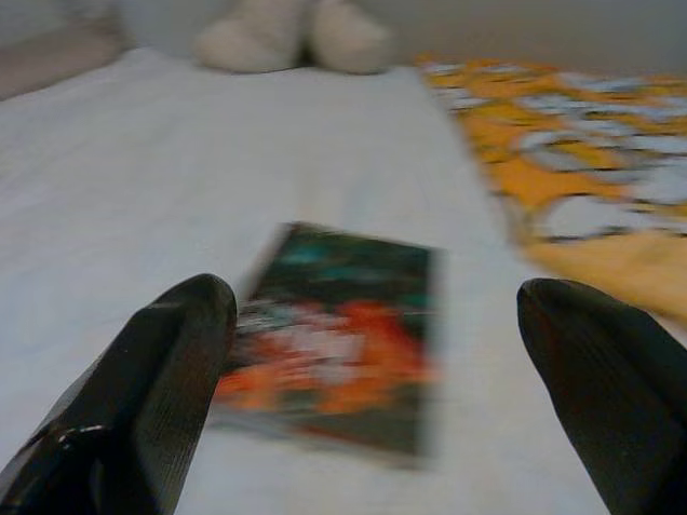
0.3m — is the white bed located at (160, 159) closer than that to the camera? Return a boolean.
False
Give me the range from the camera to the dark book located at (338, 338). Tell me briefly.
About 0.295m.
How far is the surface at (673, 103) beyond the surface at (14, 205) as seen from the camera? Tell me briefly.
0.421m, approximately.
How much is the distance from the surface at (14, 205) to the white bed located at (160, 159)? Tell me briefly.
Best guess: 0.172m.
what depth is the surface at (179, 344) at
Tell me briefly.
Somewhere near 0.071m.
